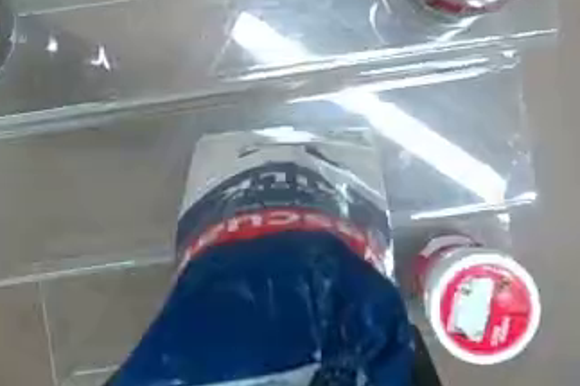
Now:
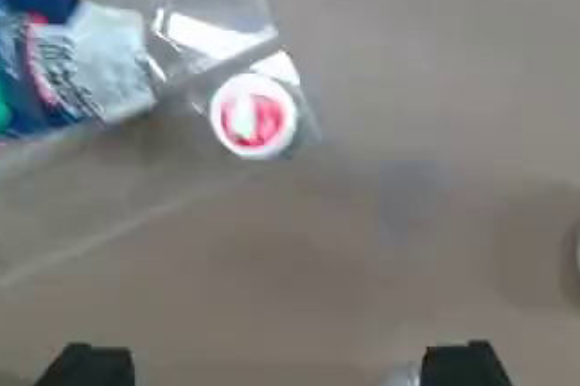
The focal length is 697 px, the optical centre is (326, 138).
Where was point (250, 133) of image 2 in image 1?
[476, 334]
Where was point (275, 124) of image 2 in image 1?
[511, 328]
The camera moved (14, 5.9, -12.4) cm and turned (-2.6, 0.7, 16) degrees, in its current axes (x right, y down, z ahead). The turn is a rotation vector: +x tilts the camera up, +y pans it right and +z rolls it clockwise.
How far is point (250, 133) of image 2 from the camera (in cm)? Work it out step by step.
In image 1: (476, 334)
Lens distortion: small
Without the rotation = (476, 334) rotated by (2.6, -0.7, -16) degrees = (509, 253)
Disparity in x = 509 - 250 = 259 px
Pixels from centre = 509 - 326 = 183 px
Depth = (focal length * move right - pixels from centre * move ahead) / disparity = (697 * 14 - 183 * (-12.4)) / 259 = (9758 - (-2269.2)) / 259 = 12027.2 / 259 = 46.4 cm
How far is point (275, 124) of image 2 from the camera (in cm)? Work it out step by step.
In image 1: (511, 328)
Lens distortion: small
Without the rotation = (511, 328) rotated by (2.6, -0.7, -16) degrees = (541, 238)
Disparity in x = 541 - 275 = 266 px
Pixels from centre = 541 - 326 = 215 px
Depth = (focal length * move right - pixels from centre * move ahead) / disparity = (697 * 14 - 215 * (-12.4)) / 266 = (9758 - (-2666)) / 266 = 12424 / 266 = 46.7 cm
